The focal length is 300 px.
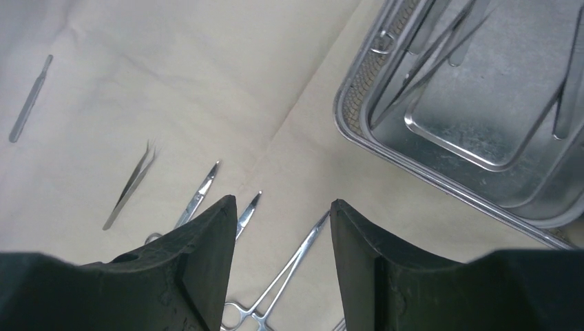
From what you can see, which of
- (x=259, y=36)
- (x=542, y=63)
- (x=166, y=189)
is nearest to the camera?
(x=542, y=63)

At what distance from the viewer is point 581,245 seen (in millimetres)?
186

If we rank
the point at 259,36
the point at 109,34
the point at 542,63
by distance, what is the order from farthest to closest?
the point at 109,34 > the point at 259,36 > the point at 542,63

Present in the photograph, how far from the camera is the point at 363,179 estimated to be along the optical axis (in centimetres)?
27.2

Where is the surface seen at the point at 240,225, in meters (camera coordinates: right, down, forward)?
(-0.049, 0.057, 0.302)

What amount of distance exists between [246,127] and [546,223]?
0.819 ft

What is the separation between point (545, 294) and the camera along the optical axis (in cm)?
3.2

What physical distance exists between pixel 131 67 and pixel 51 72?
12.2 centimetres

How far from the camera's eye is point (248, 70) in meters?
0.303

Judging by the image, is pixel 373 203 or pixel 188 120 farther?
pixel 188 120

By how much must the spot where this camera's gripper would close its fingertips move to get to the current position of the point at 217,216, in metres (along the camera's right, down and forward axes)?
(-0.024, 0.000, -0.035)

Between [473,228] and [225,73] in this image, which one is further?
[225,73]

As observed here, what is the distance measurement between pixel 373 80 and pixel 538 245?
186 millimetres

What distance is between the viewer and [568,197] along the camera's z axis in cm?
19.7

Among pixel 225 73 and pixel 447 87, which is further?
pixel 225 73

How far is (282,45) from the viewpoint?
29.5cm

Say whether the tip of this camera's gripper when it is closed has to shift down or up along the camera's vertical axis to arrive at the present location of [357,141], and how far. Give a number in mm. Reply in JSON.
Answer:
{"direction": "up", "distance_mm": 37}

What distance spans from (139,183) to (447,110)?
0.320 meters

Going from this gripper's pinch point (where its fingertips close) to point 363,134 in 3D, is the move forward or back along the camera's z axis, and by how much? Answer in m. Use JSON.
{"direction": "forward", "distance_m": 0.067}

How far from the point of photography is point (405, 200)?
0.263 m

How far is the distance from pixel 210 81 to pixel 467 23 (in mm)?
244

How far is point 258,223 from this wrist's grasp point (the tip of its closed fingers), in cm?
15.4

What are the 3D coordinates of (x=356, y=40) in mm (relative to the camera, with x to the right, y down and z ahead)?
(64, -120, 277)

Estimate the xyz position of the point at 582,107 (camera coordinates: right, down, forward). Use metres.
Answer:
(0.224, -0.047, 0.225)

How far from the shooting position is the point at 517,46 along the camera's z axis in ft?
0.778

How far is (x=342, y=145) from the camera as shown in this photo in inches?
10.94

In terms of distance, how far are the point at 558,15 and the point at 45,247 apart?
0.573 metres
